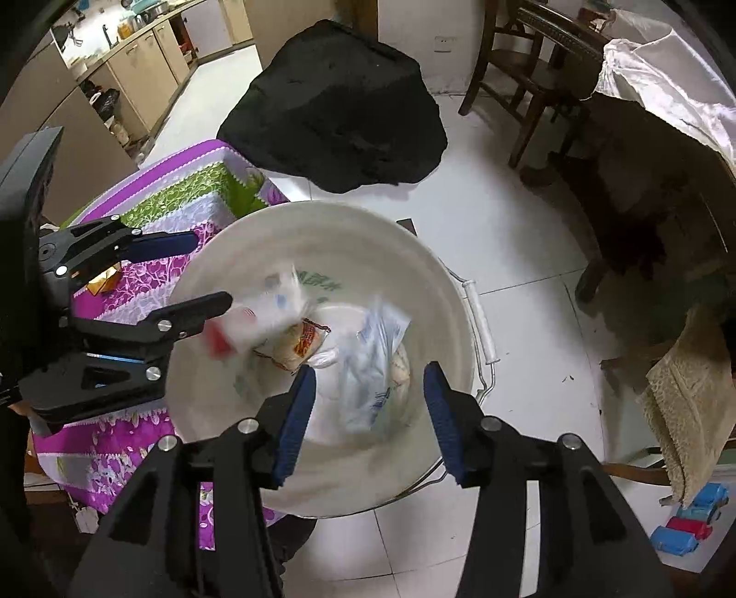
Kindly provide the distance between the white bucket seen at 441,294 and the tiled floor seen at 520,239. Report lengths in cm. Answer in a sentence. Answer: The straight-line distance between the white bucket seen at 441,294 and the tiled floor seen at 520,239 is 81.0 centimeters.
What's the range from the camera to the tiled floor seen at 520,239 (cm)? Answer in a sentence. Answer: Relative to the camera, the tiled floor seen at 520,239 sits at a depth of 84.7 centimeters.
Could you estimate how far pixel 382,137 is from the camera (cm)? Tell me briefly. Answer: In camera coordinates, pixel 382,137 has a depth of 84.9 centimeters.
Is it the case that the white bucket seen at 441,294 is closer to the camera than the table seen at 152,275? Answer yes or no. Answer: Yes.
From where the camera is, is pixel 222,89 the more distant one compared to pixel 224,457? Answer yes or no. Answer: Yes.
Estimate the distance from the camera to pixel 274,91. Report lengths in cm. Tell me briefly. Answer: The camera sees pixel 274,91 at a depth of 78.6 centimeters.
Camera-to-pixel 529,177 range (cm)? Tell me briefly. Answer: The distance between the lens and pixel 529,177 is 89.8 centimeters.
Pixel 224,457 from the table seen at 152,275, distance (cm)? Answer in a sentence. Answer: The segment joining pixel 224,457 and the table seen at 152,275 has a length of 31.6 centimeters.
